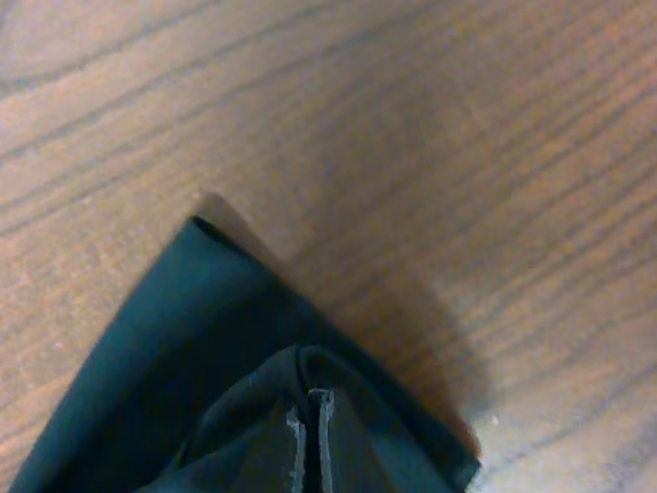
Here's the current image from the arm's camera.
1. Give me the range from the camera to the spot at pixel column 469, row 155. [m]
About 0.160 metres
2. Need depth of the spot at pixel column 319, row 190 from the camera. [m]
About 0.169 metres
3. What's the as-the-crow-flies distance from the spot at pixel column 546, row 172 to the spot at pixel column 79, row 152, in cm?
About 16.7 centimetres
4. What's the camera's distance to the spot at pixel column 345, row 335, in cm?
About 16.5 centimetres
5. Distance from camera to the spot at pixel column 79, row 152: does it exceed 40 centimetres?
No
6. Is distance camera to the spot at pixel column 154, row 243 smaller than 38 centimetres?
Yes
